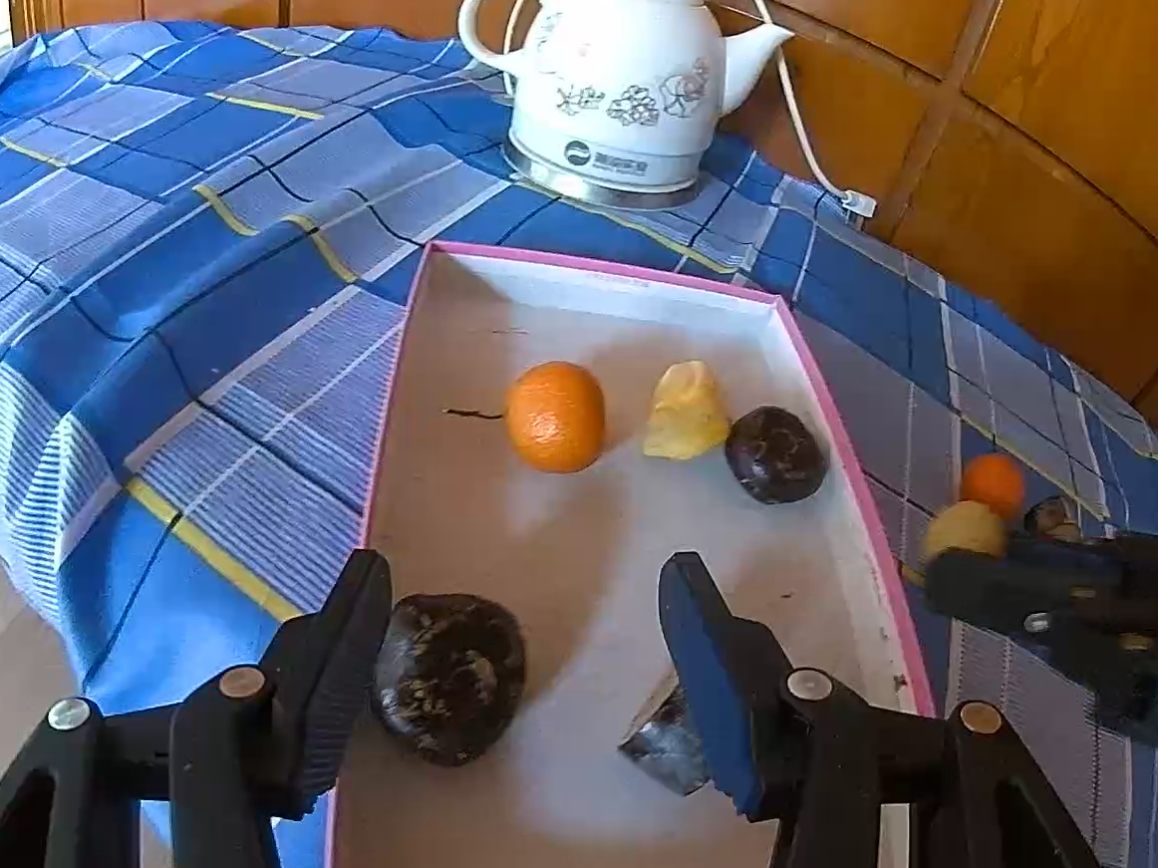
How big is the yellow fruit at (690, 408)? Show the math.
True size ~ 4.3 cm
Endpoints: (680, 461), (700, 361)
Size in pixels = sqrt((700 - 680)**2 + (461 - 361)**2) = 102 px
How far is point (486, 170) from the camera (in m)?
0.41
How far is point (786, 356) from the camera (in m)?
0.29
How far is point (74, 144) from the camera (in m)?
0.40
